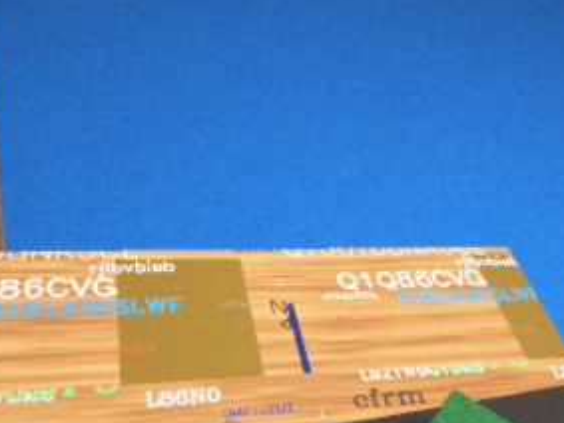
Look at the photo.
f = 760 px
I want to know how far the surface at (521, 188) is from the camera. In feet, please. 8.0 ft
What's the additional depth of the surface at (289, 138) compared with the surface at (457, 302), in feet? 6.2 ft
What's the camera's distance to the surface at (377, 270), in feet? 1.9 ft
